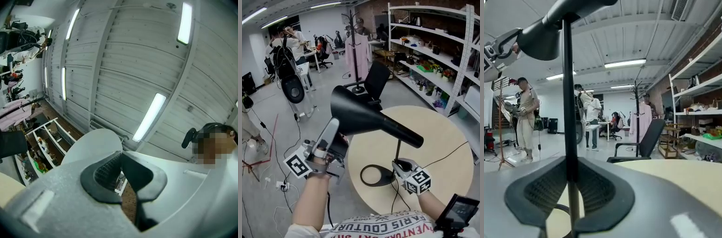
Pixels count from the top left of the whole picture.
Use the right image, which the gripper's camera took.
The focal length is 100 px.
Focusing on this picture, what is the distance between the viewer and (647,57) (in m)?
3.106

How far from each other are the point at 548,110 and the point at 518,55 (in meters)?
4.970

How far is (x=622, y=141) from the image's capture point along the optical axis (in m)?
4.344

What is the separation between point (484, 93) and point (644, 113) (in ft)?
14.462

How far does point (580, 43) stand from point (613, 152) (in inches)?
123.84

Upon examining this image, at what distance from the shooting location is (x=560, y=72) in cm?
361.8

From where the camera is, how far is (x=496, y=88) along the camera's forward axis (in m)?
4.148

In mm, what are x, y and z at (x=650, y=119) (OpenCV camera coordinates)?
(938, 15, 1974)

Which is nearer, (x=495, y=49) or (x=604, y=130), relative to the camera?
(x=495, y=49)

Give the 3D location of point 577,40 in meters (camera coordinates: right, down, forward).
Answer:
(-0.518, -1.965, 1.989)

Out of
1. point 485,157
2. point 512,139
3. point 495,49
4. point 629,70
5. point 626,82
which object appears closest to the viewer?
point 495,49

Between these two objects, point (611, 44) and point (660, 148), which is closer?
point (611, 44)

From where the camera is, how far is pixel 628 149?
3127mm

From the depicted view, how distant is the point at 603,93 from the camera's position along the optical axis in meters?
5.430

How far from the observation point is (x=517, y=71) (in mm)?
2660

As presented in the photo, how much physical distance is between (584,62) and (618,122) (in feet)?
9.038

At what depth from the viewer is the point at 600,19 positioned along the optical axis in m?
1.469
